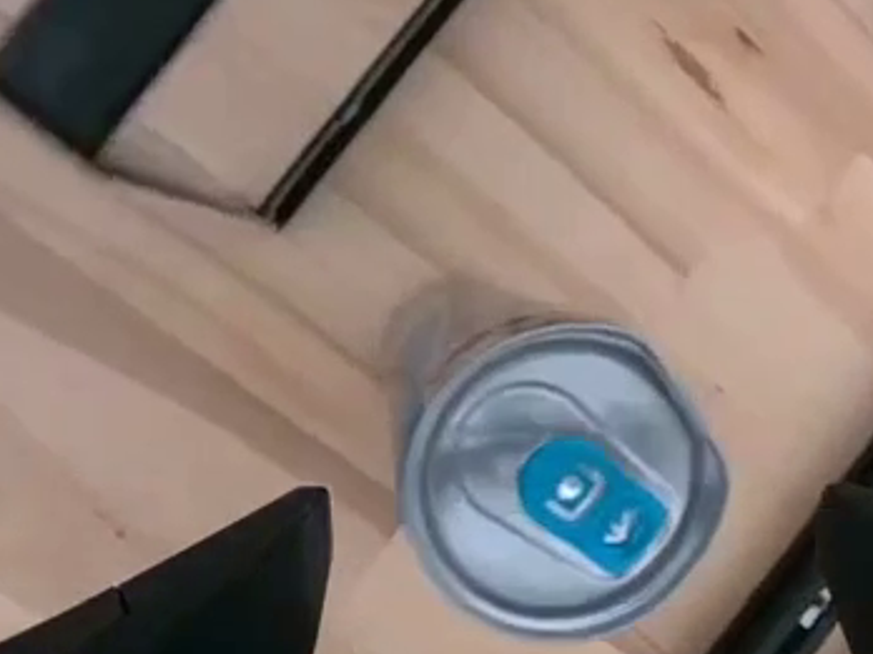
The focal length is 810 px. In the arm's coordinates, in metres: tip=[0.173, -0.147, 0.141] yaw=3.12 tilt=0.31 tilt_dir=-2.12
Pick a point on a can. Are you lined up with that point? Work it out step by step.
Can: pixel (560, 467)
Going straight down, the gripper lands at: (561, 489)
Gap right in the image ≈ 0.000 m
Gap up in the image ≈ 0.003 m
Image right, in the arm's axes = (cos(yaw), sin(yaw)) = (cos(3.12), sin(3.12)) = (-1.000, 0.022)
Image up, in the arm's axes = (-sin(yaw), cos(yaw)) = (-0.022, -1.000)
Move = gap right · image right + gap up · image up = 0.000 · (-1.000, 0.022) + 0.003 · (-0.022, -1.000) = (0.000, -0.003) m
Target = tip + move = (0.173, -0.147) + (0.000, -0.003) = (0.173, -0.150) m
Distance to move = √(0.000² + (-0.003)²) = 0.003 m
Lined up (within 0.02 m)? 0.003 < 0.02, so yes
